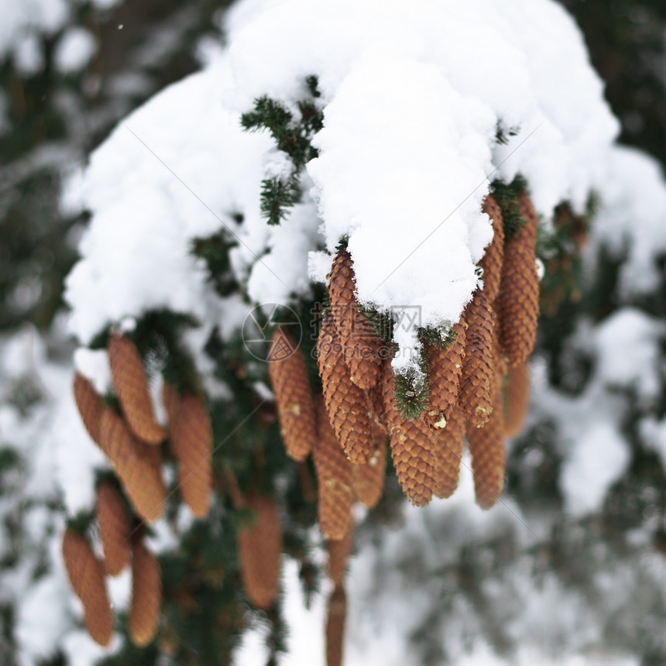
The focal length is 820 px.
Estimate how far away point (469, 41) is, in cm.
61.1
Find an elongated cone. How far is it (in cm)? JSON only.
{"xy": [520, 290], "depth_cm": 57.6}
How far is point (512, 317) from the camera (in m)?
0.574
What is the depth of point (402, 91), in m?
0.556
